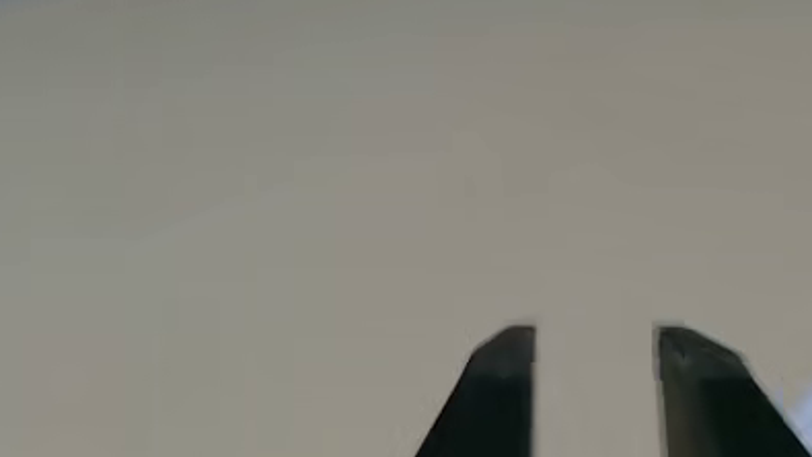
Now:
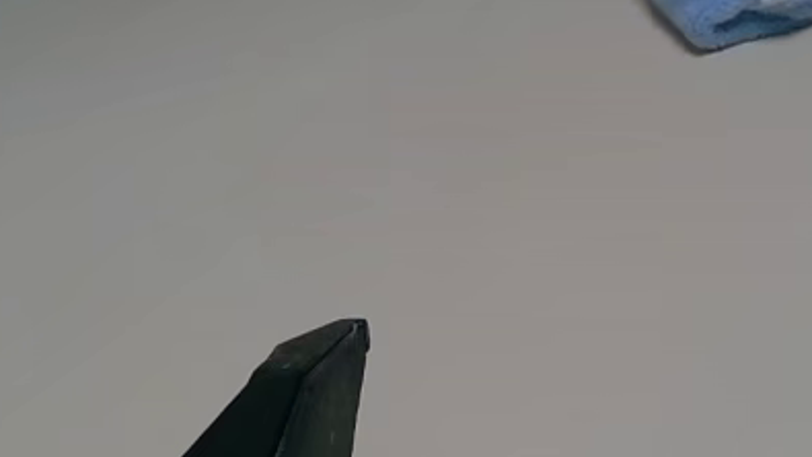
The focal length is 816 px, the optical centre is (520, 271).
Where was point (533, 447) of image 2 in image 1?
out of view
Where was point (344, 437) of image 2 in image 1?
on the gripper
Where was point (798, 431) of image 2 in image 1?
out of view
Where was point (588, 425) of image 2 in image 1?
out of view
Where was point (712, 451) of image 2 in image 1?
out of view
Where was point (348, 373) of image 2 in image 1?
on the gripper
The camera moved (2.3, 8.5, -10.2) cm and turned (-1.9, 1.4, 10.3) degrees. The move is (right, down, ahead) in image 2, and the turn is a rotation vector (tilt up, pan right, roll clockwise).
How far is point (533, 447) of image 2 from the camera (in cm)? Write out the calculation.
Same point in image 1: out of view, so can't triangulate
Depth by eye ≈ 24.9 cm
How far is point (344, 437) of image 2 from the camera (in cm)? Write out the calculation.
Same point in image 1: it moves with the camera, so can't triangulate
Depth by eye ≈ 10.8 cm
